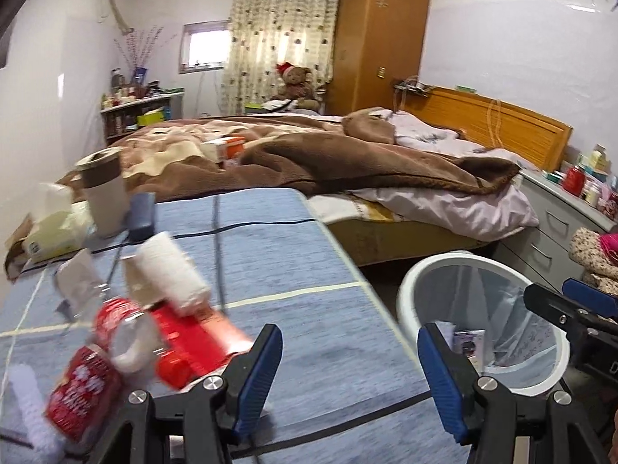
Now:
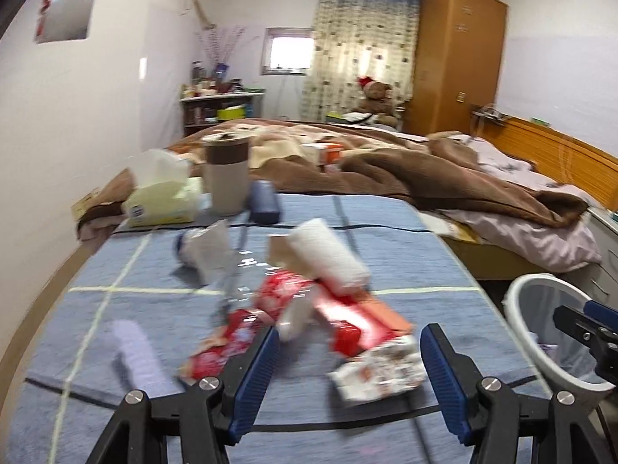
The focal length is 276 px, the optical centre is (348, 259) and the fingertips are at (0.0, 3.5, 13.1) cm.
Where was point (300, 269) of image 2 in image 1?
[148, 291]
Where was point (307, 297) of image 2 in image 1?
[146, 324]
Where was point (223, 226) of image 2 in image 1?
[86, 255]
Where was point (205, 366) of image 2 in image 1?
[54, 405]
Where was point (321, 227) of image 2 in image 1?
[165, 241]
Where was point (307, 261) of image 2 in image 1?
[152, 282]
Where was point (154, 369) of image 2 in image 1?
[36, 408]
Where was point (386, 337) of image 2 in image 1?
[221, 362]
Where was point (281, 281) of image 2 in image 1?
[109, 313]
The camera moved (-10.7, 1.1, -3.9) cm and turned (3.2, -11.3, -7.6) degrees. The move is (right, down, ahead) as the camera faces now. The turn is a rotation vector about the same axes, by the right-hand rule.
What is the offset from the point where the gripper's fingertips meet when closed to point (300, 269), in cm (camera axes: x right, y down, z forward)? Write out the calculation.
Match in image 1: (148, 291)
Lens distortion: too large to triangulate
Depth by eye ≈ 30.3 cm
Right of the camera = (x - centre x) * depth / focal length = (300 - 348) * 30.3 / 276 = -5.3 cm
Down from the camera = (y - centre y) * depth / focal length = (269 - 259) * 30.3 / 276 = 1.1 cm
From the fingertips = (right, down, depth) - fingertips = (-5.3, 1.1, 30.3) - (0.0, 3.5, 13.1) = (-5.3, -2.4, 17.2) cm
If I closed now, would that point be between the fingertips? no
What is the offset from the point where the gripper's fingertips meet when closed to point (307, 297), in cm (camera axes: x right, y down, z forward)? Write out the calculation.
Match in image 1: (146, 324)
Lens distortion: too large to triangulate
Depth by eye ≈ 23.4 cm
Right of the camera = (x - centre x) * depth / focal length = (307 - 348) * 23.4 / 276 = -3.5 cm
Down from the camera = (y - centre y) * depth / focal length = (297 - 259) * 23.4 / 276 = 3.2 cm
From the fingertips = (right, down, depth) - fingertips = (-3.5, 3.2, 23.4) - (0.0, 3.5, 13.1) = (-3.5, -0.3, 10.3) cm
If I closed now, would that point be between the fingertips? no
